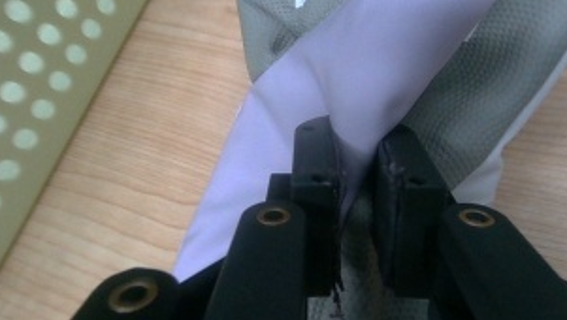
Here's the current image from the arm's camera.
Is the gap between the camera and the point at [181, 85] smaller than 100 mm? nope
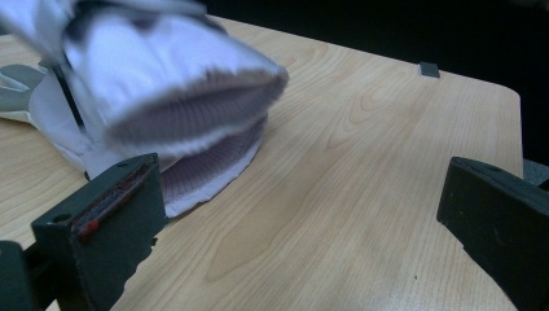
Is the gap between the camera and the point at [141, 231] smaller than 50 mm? nope
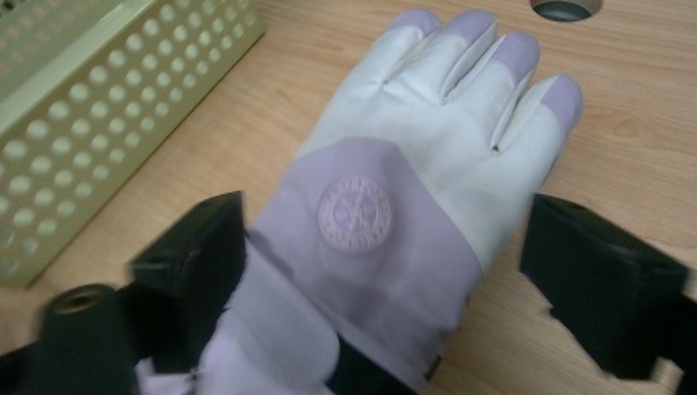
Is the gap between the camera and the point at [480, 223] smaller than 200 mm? yep
